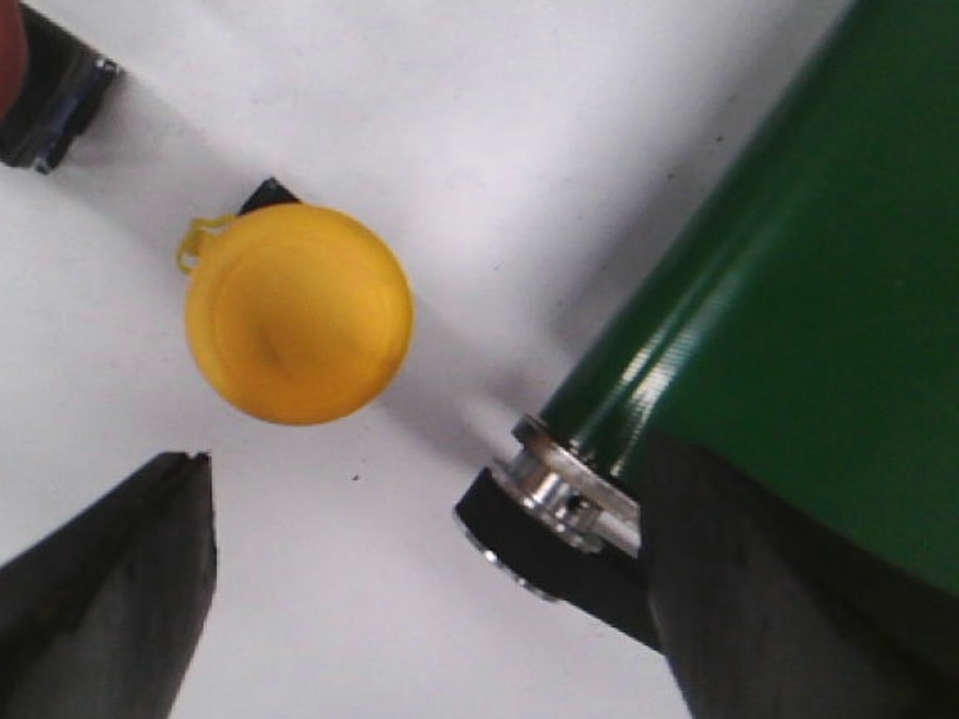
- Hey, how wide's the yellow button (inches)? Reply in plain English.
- Measured across, the yellow button comes to 1.5 inches.
